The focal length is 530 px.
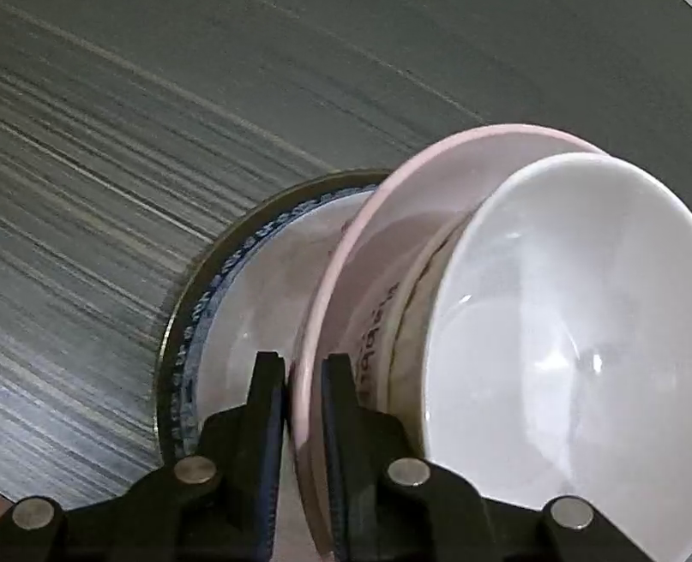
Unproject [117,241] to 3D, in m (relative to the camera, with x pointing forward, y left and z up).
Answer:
(0.221, 0.101, 0.016)

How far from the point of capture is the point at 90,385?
20.7cm

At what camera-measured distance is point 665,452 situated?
154mm

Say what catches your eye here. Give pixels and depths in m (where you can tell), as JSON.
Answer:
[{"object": "pink plate", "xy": [400, 183]}, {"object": "blue-rimmed plate", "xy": [193, 320], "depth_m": 0.211}, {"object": "white bowl", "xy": [580, 346], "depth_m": 0.172}]

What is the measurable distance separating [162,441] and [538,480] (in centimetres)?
14.9

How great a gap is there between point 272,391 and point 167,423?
0.405 ft

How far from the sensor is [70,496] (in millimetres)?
196

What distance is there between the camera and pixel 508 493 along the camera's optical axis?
160 mm

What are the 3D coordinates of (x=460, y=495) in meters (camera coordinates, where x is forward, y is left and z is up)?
(0.078, -0.018, -0.034)

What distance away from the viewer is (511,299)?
16.5 cm

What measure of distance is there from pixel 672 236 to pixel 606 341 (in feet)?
0.142

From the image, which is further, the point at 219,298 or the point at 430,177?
the point at 219,298

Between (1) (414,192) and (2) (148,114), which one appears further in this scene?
(2) (148,114)

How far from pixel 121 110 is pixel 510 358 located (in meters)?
0.203

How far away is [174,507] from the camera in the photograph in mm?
72

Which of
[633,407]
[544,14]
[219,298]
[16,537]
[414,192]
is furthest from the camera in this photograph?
[544,14]

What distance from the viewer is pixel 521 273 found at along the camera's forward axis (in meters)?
0.161

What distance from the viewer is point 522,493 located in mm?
161
